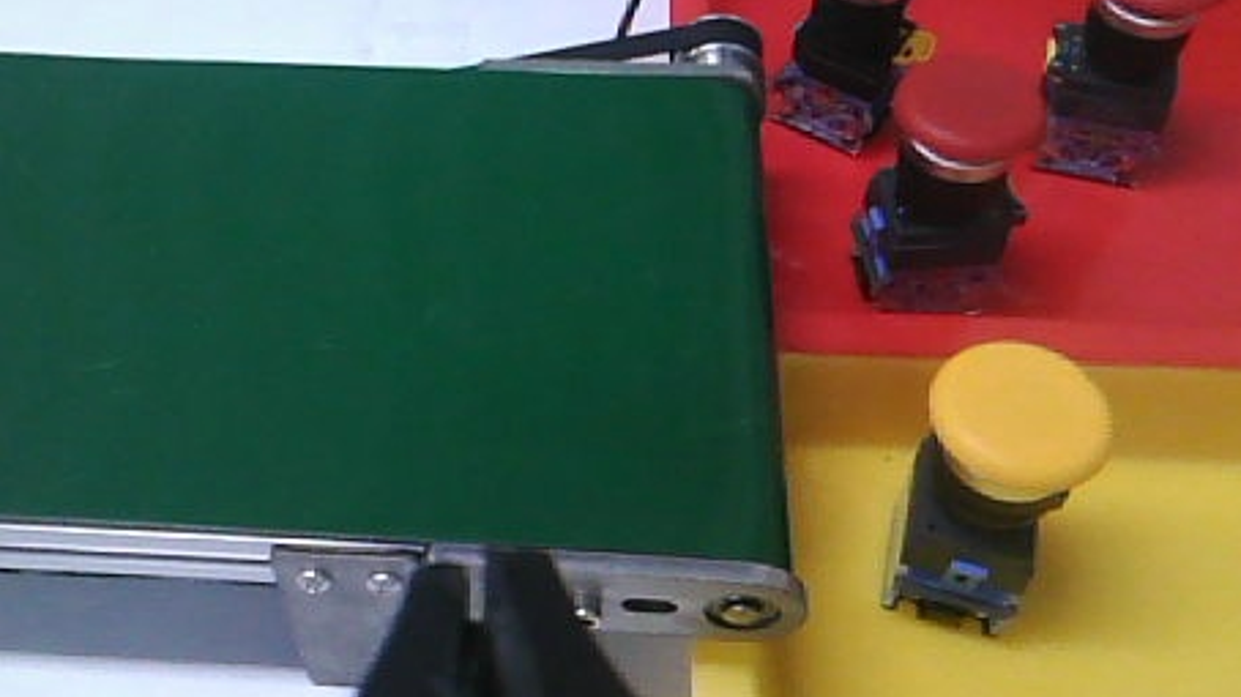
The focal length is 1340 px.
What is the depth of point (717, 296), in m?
0.326
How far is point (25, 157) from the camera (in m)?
0.364
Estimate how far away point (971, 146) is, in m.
0.342
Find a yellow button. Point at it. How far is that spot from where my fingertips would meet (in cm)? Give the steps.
Where the fingertips would meet: at (504, 665), depth ≈ 11.7 cm
Yellow button: at (1015, 411), depth ≈ 29.2 cm
Forward = object depth - fingertip depth = 29.2 - 11.7 = 17.5 cm
Right of the fingertips ≈ 11.5 cm
Down from the fingertips ≈ -0.7 cm
Straight-line distance = sqrt(forward^2 + right^2 + down^2) = sqrt(17.5^2 + 11.5^2 + (-0.7)^2) = 21.0 cm
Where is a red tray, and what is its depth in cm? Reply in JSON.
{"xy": [1217, 261], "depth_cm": 41.0}
